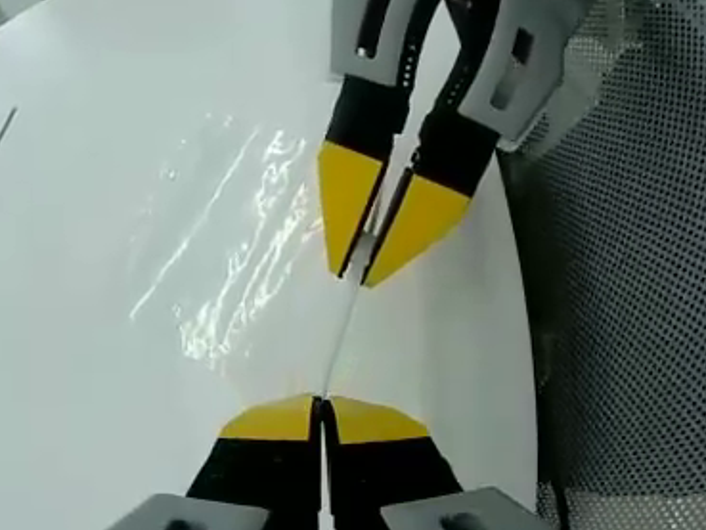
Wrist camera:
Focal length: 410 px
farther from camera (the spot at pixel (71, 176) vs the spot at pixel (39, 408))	the spot at pixel (71, 176)
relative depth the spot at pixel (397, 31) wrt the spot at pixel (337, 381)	-10cm
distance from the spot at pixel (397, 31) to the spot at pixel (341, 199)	7cm
